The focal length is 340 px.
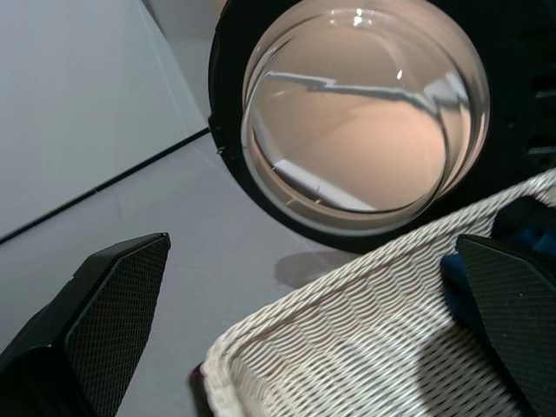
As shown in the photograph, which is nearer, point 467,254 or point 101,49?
point 467,254

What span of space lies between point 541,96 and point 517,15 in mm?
84

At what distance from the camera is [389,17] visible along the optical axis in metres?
0.31

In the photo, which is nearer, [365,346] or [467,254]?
[467,254]

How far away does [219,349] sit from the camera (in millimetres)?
245

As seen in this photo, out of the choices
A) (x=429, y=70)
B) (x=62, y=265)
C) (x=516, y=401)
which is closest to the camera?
(x=516, y=401)

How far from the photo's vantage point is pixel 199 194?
4.321 ft

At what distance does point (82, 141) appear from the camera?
4.738 ft

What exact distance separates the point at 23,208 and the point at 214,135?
4.607 ft

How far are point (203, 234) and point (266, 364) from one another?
86.6cm

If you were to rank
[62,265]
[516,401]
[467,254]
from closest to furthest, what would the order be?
1. [467,254]
2. [516,401]
3. [62,265]

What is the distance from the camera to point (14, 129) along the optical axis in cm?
130.6

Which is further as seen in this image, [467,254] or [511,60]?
[511,60]

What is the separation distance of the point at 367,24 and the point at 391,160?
140 mm

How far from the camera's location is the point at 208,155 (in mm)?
1575

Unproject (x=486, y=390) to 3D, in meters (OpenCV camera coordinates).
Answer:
(0.151, 0.128, 0.243)

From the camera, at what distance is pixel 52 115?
1.35m

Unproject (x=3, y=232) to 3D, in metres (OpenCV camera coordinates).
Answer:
(-1.201, 0.081, 1.459)

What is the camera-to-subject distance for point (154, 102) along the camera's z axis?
4.977 ft

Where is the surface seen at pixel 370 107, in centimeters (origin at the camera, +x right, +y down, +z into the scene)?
(9.7, -11.1, 35.3)

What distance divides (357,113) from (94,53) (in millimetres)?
1369

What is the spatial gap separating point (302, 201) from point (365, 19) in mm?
219

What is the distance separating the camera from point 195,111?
5.319 feet
